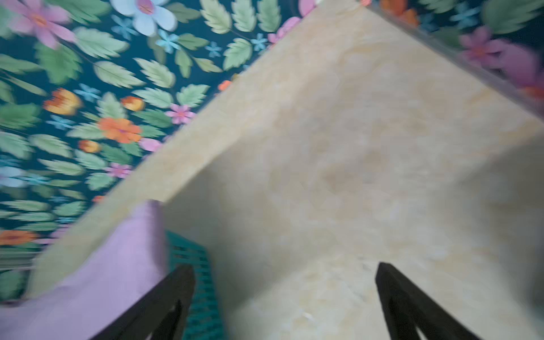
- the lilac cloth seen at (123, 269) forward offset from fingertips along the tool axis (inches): 2.3
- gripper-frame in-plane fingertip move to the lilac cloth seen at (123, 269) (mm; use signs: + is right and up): [-147, -76]
